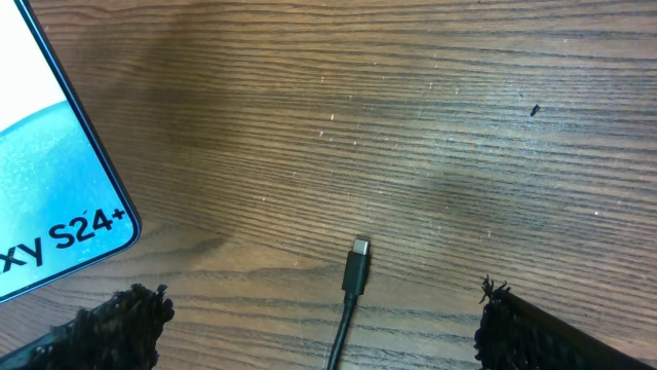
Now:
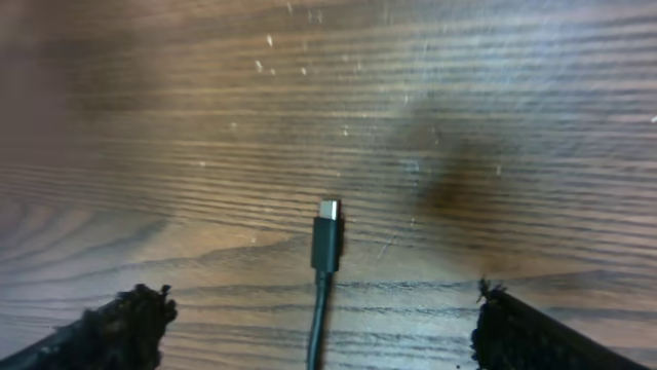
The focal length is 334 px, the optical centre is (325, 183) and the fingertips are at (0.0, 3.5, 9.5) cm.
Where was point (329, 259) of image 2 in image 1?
[357, 284]
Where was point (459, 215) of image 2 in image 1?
[459, 263]
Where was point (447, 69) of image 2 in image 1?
[459, 158]
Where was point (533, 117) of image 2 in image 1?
[516, 200]
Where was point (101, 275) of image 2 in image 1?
[156, 278]
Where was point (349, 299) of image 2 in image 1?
[367, 319]
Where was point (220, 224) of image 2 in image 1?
[269, 248]
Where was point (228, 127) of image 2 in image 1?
[289, 174]
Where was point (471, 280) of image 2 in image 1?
[463, 313]
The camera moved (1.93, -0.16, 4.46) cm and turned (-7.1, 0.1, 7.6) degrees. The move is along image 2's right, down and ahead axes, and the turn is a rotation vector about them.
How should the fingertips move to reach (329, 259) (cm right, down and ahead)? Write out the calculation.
Match in image 1: (357, 284)
Lens distortion: small
Corrected for the turn = (357, 284) rotated by (7.1, -0.1, -7.6) degrees = (366, 235)
Shift in x = 366 − 329 = 37 px
Pixels from centre = 366 − 325 = 41 px
Depth = (focal length × move right − pixels from centre × move ahead) / shift = (334 × 1.93 − 41 × 4.46) / 37 = (644.62 − 182.86) / 37 = 461.76 / 37 = 12.5 cm
Right of the camera = (x − centre x) × depth / focal length = (329 − 325) × 12.5 / 334 = 0.1 cm
Down from the camera = (y − centre y) × depth / focal length = (259 − 183) × 12.5 / 334 = 2.8 cm
From the fingertips = (right, down, depth) − fingertips = (0.1, 2.8, 12.5) − (0.0, 3.5, 9.5) = (0.1, -0.7, 3.0) cm
Would closing now pinch that exact spot? no
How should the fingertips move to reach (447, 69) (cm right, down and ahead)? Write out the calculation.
Match in image 1: (459, 158)
Lens distortion: small
Corrected for the turn = (459, 158) rotated by (7.1, -0.1, -7.6) degrees = (454, 98)
Shift in y = 98 − 69 = 29 px
Pixels from centre = 98 − 183 = -85 px
Depth = (focal length × move down − pixels from centre × move ahead) / shift = (334 × (-0.16) − (-85) × 4.46) / 29 = (-53.44 − (-379.1)) / 29 = 325.66 / 29 = 11.2 cm
Right of the camera = (x − centre x) × depth / focal length = (447 − 325) × 11.2 / 334 = 4.1 cm
Down from the camera = (y − centre y) × depth / focal length = (69 − 183) × 11.2 / 334 = -3.8 cm
From the fingertips = (right, down, depth) − fingertips = (4.1, -3.8, 11.2) − (0.0, 3.5, 9.5) = (4.1, -7.3, 1.7) cm
Would closing now pinch that exact spot? no
